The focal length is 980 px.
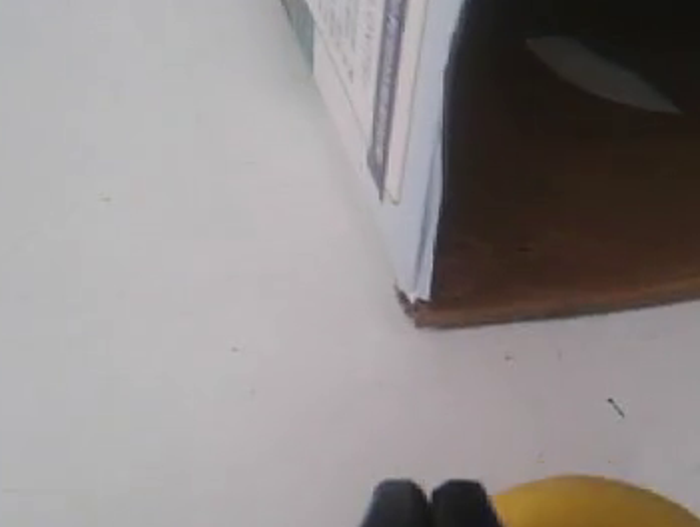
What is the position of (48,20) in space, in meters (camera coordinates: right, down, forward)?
(-0.086, -0.070, 0.293)

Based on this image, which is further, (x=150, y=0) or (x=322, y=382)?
(x=150, y=0)

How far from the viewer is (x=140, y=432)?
0.200 metres

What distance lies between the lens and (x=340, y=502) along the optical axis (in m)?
0.193

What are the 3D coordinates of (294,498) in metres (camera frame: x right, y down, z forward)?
(-0.011, 0.046, 0.193)

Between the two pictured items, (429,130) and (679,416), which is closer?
(429,130)

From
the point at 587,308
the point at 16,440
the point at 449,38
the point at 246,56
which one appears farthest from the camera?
the point at 246,56

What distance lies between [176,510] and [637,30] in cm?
22.6

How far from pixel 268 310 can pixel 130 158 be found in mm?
61

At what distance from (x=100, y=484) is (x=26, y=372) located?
32 millimetres

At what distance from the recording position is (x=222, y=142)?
26.5cm

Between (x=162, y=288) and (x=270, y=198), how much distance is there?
0.132 ft

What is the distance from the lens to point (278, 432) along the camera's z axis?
20.3 cm

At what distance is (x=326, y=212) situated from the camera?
25.1 cm

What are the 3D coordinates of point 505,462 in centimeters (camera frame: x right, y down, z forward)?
(3.3, 4.2, 20.5)

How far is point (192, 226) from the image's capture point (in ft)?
0.795

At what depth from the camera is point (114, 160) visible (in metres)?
0.255

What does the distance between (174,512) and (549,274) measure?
0.105 meters

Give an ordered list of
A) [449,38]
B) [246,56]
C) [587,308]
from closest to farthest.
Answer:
[449,38], [587,308], [246,56]

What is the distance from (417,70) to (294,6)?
0.367 feet

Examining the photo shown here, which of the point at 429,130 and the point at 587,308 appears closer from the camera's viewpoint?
the point at 429,130

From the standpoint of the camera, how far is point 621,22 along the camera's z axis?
327 millimetres

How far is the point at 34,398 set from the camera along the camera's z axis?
203 millimetres
